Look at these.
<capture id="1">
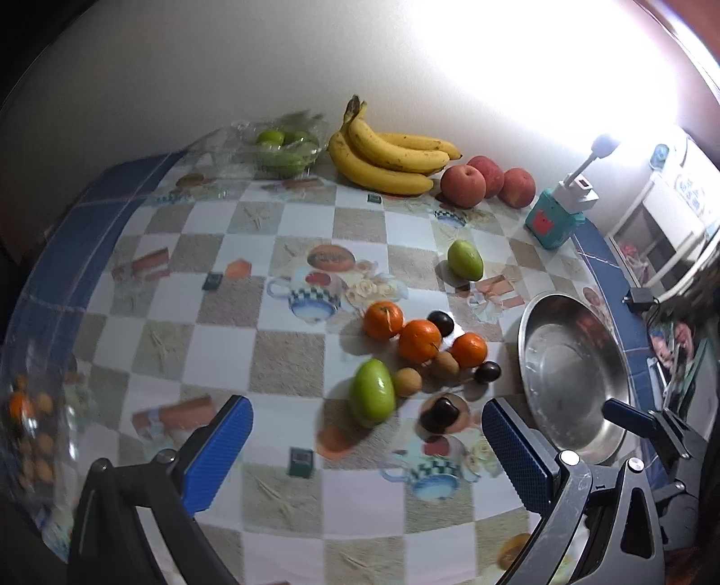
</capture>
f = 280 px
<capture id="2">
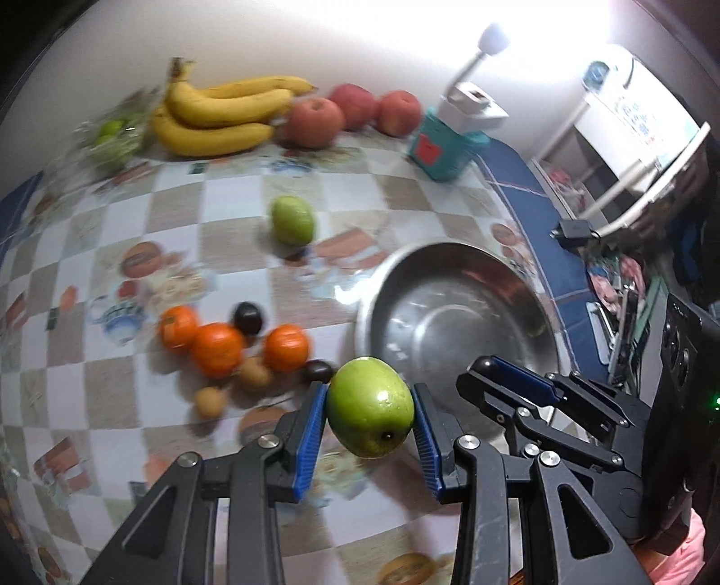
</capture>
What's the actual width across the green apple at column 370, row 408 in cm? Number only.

3.5

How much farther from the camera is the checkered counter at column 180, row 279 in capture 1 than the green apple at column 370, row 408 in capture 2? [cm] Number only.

16.2

